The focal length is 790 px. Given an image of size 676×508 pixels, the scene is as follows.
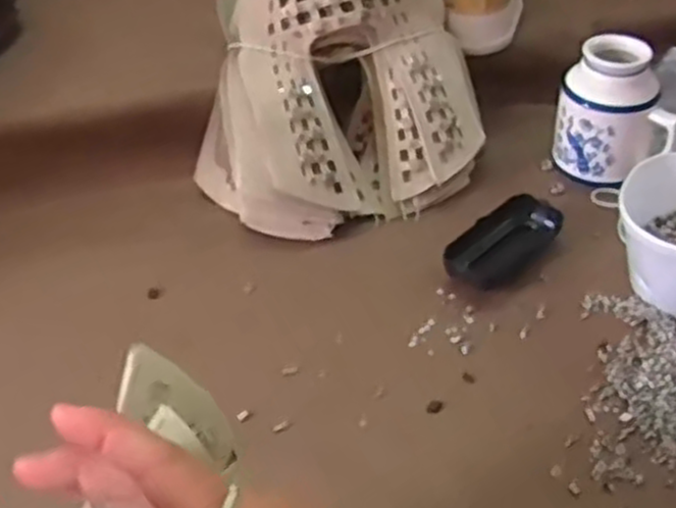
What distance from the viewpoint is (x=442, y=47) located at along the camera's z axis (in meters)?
0.703

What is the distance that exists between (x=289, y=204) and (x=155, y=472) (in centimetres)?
39.5

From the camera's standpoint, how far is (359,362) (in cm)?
56.1

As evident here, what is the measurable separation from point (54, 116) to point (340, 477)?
415 mm

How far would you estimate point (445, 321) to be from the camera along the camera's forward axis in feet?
1.918

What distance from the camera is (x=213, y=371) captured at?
1.885ft

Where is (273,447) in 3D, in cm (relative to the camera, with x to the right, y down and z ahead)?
(-4.0, 12.5, 52.0)

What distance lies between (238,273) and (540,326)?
24.0 cm

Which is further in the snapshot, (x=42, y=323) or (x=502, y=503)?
(x=42, y=323)

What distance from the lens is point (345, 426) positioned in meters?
0.525

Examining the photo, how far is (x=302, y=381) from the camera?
0.556m

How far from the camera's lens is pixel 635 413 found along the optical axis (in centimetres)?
50.5

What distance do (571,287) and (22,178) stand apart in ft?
1.500

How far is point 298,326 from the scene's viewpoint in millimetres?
593

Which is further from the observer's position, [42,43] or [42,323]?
[42,43]

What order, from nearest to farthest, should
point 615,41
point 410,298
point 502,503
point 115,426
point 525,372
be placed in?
point 115,426, point 502,503, point 525,372, point 410,298, point 615,41

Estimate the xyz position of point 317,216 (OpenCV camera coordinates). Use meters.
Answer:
(-0.015, -0.030, 0.658)

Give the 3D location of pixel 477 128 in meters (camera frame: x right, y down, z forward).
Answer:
(0.128, -0.114, 0.715)

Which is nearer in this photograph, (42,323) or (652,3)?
(42,323)

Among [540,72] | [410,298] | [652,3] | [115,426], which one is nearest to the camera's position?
[115,426]

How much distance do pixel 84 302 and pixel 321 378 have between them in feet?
0.685

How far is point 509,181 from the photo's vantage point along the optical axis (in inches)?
27.73

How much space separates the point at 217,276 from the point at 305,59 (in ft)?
0.638
